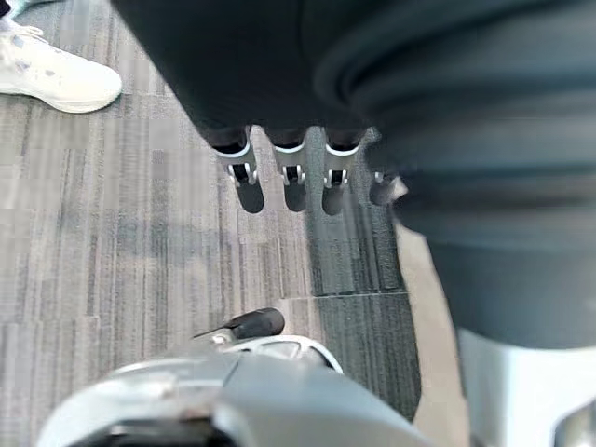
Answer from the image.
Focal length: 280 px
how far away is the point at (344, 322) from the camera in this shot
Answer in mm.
529
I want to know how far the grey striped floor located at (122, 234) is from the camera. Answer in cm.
48.9
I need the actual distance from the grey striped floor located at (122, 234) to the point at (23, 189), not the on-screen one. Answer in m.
0.176
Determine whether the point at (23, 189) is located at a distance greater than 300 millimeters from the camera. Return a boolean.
True
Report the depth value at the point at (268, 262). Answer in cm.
52.7
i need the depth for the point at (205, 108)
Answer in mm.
85
